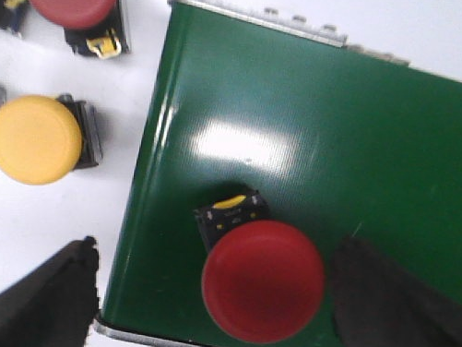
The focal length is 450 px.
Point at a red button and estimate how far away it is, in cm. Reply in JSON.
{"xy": [263, 274], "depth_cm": 15.8}
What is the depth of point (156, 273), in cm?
21.1
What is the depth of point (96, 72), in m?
0.267
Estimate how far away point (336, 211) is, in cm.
21.7
